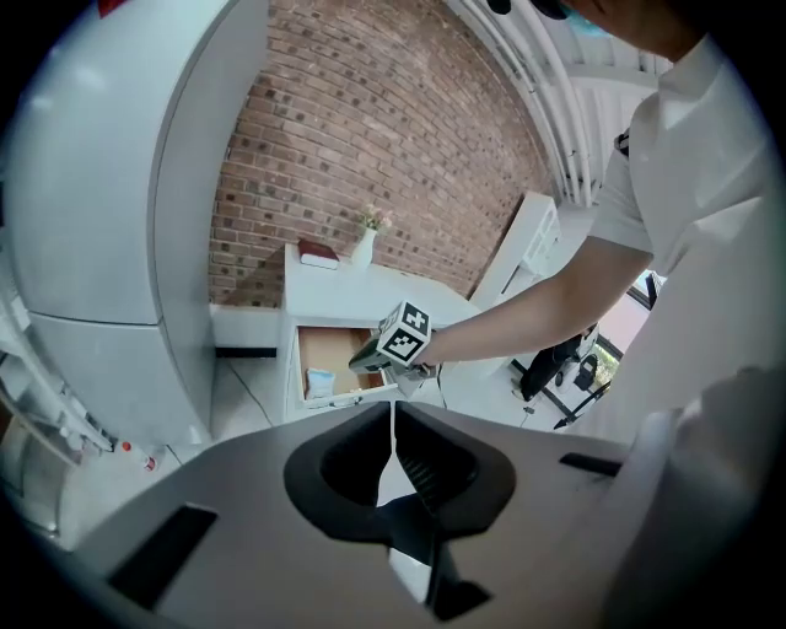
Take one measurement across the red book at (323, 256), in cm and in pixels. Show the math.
True size ~ 20.2 cm
Endpoints: (298, 250), (338, 260)
Size in the image = sqrt((338 - 298)**2 + (260 - 250)**2) = 41 px
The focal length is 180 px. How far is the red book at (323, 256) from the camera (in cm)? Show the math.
Distance = focal length * true size / size in the image = 180 * 20.2 / 41 = 88.7 cm
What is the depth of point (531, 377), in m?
2.367
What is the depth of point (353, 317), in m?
0.662
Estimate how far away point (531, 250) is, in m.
2.017
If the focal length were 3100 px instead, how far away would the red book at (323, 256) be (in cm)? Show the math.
Distance = focal length * true size / size in the image = 3100 * 20.2 / 41 = 1527.3 cm
